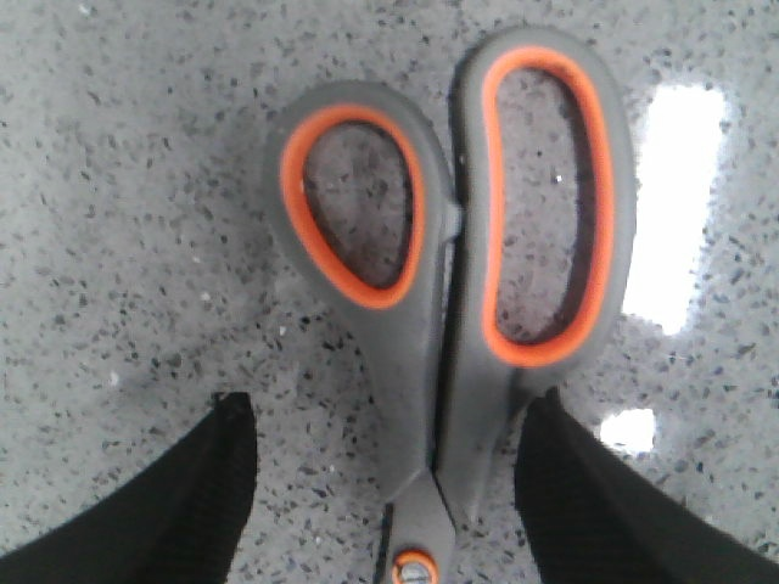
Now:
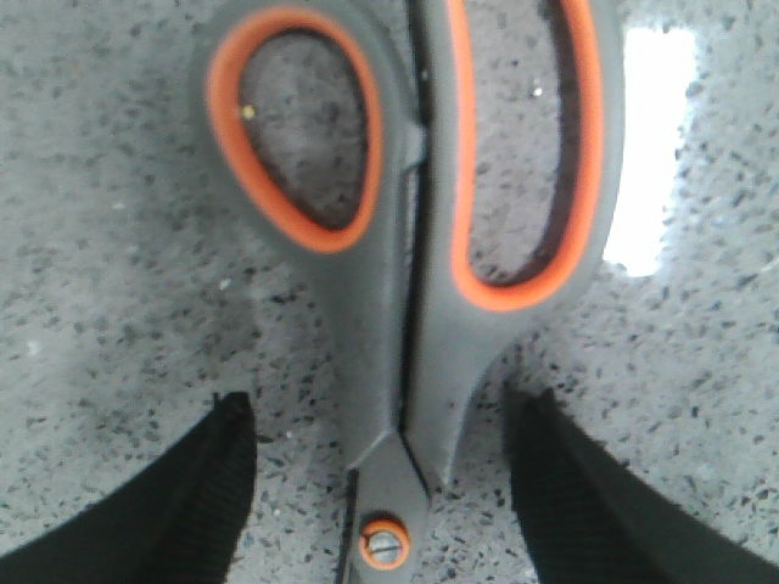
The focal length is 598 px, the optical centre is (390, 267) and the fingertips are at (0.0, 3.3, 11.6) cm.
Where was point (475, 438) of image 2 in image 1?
[499, 481]
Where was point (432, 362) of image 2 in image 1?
[462, 410]
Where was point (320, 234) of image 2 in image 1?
[367, 291]
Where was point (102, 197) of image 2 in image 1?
[182, 252]
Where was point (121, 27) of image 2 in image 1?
[207, 111]
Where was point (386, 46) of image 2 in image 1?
[429, 136]
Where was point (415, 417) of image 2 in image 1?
[446, 459]
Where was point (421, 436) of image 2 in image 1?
[451, 476]
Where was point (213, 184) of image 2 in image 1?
[277, 244]
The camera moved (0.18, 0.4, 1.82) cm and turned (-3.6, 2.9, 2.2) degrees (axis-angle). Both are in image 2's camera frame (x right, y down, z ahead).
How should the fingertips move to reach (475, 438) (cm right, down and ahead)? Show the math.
Match in image 1: (499, 481)
Lens distortion: small
Corrected for the turn = (499, 481) rotated by (3.6, -2.9, -2.2) degrees = (473, 434)
Shift in y = 434 - 438 = -4 px, too small to triangulate
Depth by eye ≈ 13.0 cm
Right of the camera = (x - centre x) * depth / focal length = (475 - 390) * 13.0 / 598 = 1.8 cm
Down from the camera = (y - centre y) * depth / focal length = (438 - 267) * 13.0 / 598 = 3.7 cm
Offset = (right, down, depth) - fingertips = (1.8, 3.7, 13.0) - (0.0, 3.3, 11.6) = (1.8, 0.4, 1.4) cm
Between the fingers? maybe
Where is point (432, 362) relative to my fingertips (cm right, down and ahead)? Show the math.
Match in image 1: (462, 410)
Lens distortion: small
Corrected for the turn = (462, 410) rotated by (3.6, -2.9, -2.2) degrees = (435, 368)
Shift in y = 368 - 362 = 6 px, too small to triangulate
Depth by eye ≈ 11.6 cm
Right of the camera = (x - centre x) * depth / focal length = (432 - 390) * 11.6 / 598 = 0.8 cm
Down from the camera = (y - centre y) * depth / focal length = (362 - 267) * 11.6 / 598 = 1.8 cm
Offset = (right, down, depth) - fingertips = (0.8, 1.8, 11.6) - (0.0, 3.3, 11.6) = (0.8, -1.5, 0.0) cm
Between the fingers? maybe
